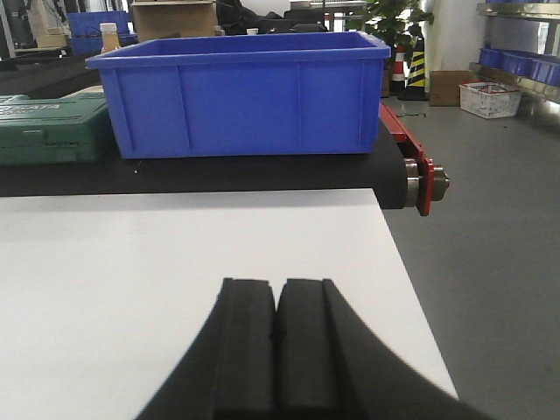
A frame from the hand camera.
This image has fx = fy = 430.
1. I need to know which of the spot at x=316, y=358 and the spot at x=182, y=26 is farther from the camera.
the spot at x=182, y=26
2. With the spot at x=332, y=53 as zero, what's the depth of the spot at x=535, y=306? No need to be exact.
34 inches
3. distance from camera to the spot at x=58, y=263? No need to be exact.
21 inches
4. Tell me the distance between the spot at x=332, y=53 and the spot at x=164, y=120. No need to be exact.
12 inches
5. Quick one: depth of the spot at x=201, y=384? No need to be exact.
3 inches
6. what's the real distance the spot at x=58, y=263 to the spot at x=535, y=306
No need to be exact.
61 inches
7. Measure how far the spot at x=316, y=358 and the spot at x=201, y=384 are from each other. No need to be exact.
1 inch
